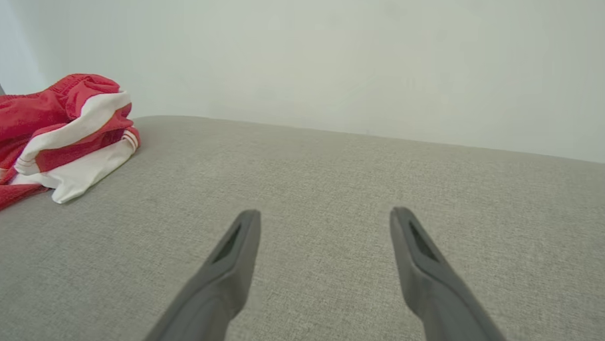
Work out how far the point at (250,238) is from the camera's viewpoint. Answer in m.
0.098 m.
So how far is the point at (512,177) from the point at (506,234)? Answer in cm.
10.2 cm.
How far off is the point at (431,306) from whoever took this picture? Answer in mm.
72 mm.
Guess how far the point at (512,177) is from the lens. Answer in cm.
31.1 cm.
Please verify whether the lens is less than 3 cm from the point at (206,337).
No.
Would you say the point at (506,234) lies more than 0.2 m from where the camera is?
Yes.
